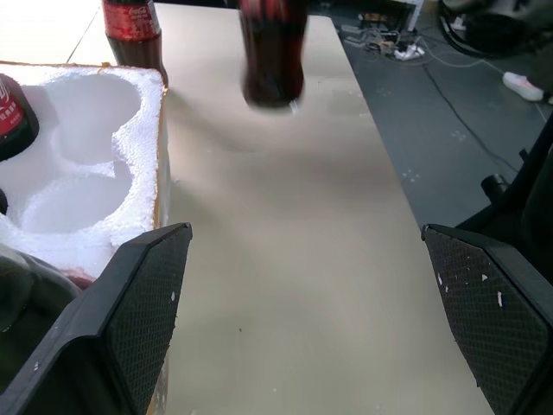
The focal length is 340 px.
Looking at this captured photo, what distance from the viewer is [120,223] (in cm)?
17.1

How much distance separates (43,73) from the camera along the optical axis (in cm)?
23.8

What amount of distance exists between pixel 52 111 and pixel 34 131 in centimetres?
1.9

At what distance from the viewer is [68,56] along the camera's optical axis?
428 millimetres

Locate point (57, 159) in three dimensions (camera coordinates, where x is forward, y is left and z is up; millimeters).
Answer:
(230, 150, 35)

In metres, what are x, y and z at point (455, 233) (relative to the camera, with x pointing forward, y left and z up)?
(0.088, -0.047, -0.006)

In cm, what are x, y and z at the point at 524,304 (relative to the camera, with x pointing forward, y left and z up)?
(6.1, -4.5, -1.7)

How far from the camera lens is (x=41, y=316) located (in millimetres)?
108

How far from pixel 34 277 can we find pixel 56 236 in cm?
6.6

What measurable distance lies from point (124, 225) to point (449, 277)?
147mm

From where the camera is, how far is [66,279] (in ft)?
0.413

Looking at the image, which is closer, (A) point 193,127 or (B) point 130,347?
(B) point 130,347

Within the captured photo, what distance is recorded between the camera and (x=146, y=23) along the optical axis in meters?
0.334

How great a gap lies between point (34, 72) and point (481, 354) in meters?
0.301

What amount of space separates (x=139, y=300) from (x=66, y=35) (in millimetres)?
535

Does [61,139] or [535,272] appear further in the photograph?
[61,139]

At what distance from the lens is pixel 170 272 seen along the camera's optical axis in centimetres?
8.4

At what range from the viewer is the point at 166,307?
0.080 m

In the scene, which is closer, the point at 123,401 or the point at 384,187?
the point at 123,401

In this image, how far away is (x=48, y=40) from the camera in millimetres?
447

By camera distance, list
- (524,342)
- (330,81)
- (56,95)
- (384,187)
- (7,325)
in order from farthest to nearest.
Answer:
(330,81), (384,187), (56,95), (7,325), (524,342)

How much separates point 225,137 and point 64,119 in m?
0.157

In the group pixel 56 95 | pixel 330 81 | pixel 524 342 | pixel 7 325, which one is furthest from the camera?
pixel 330 81
